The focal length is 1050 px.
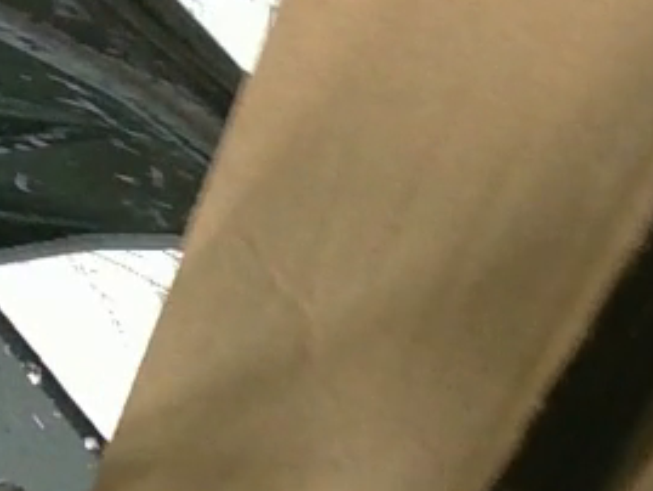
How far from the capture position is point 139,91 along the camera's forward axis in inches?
5.25

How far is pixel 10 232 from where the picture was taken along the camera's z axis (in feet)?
0.49

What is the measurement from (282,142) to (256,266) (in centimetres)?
1.5

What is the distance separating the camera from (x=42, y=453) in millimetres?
274

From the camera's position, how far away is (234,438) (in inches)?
5.07

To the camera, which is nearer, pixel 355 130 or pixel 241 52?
pixel 355 130

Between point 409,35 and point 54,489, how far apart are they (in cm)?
20.4

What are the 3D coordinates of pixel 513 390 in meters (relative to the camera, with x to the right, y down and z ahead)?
(0.019, 0.015, 0.109)

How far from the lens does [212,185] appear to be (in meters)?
0.12

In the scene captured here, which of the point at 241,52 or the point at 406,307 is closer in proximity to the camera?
the point at 406,307

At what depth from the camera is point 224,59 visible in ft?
0.49

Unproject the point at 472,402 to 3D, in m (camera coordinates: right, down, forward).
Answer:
(0.016, 0.017, 0.111)

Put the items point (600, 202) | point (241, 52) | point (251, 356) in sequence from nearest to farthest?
1. point (600, 202)
2. point (251, 356)
3. point (241, 52)

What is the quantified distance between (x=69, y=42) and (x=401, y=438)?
5.9 centimetres

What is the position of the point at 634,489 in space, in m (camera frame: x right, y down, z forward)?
(0.035, 0.028, 0.117)

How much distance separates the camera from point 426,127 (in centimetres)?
11.0

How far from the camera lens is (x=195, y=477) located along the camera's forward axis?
0.436 ft

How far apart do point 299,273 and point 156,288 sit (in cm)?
13.4

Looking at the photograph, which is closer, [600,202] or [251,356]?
[600,202]

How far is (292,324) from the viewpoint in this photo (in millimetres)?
122

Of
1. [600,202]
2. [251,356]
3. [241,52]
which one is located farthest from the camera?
[241,52]
